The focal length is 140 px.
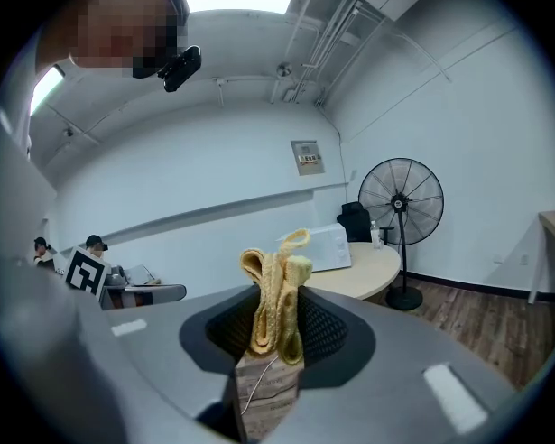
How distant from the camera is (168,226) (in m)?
1.552

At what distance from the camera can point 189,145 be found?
1.497 meters

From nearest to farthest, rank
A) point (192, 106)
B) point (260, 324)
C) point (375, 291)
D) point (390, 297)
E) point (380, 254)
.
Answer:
point (260, 324)
point (375, 291)
point (380, 254)
point (390, 297)
point (192, 106)

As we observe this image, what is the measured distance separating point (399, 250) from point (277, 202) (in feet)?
5.796

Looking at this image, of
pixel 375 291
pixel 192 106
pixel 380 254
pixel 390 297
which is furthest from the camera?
pixel 192 106

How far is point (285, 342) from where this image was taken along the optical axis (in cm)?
8.1

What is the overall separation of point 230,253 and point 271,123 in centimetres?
194.4

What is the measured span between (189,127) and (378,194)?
248.1 centimetres

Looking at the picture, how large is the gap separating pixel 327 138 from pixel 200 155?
1.927 meters

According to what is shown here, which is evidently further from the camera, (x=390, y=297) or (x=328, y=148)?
(x=328, y=148)

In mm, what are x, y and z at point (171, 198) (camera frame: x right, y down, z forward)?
(-1308, -281, 1438)

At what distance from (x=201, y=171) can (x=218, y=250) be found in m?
1.026

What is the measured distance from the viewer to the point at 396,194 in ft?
3.167

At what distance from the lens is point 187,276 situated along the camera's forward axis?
1573mm

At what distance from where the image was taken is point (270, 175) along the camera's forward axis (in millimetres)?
1720

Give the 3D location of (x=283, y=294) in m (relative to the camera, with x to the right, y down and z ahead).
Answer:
(0.004, 0.051, 0.089)

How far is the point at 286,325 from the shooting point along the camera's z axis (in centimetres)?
8.5

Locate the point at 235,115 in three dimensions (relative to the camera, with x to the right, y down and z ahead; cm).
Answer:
(-62.6, -154.4, 164.4)

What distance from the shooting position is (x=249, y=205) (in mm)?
1796

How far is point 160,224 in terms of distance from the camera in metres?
1.525

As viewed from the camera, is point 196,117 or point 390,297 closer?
point 390,297

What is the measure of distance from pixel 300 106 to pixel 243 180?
65.88 inches

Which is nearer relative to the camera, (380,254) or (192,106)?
(380,254)
